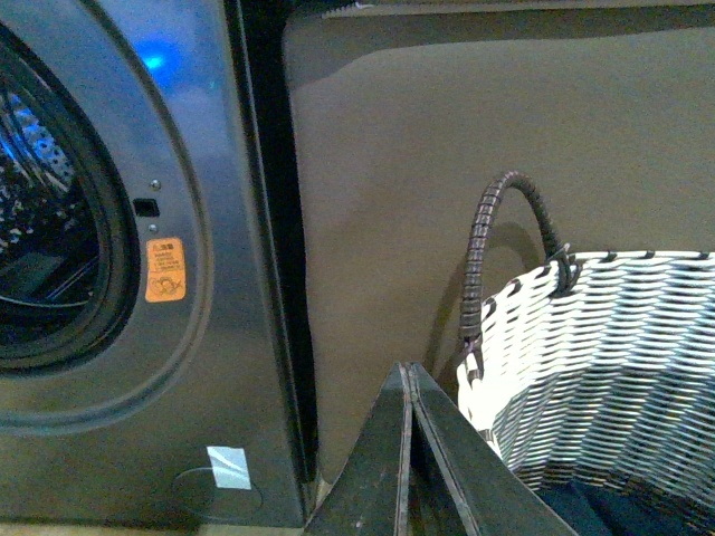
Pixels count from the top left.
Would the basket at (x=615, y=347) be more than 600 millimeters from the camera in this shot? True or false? false
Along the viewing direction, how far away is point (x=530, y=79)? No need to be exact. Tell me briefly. Close to 303 millimeters.
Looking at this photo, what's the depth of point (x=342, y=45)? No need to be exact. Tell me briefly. The depth is 304 millimeters.
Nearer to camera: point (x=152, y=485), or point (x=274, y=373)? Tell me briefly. Should be point (x=274, y=373).
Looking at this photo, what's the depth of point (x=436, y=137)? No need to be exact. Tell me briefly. That's 327 millimeters.
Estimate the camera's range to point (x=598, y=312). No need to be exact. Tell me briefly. I'd estimate 373 millimeters.
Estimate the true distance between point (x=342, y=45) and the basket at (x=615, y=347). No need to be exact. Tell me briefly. 342 millimeters
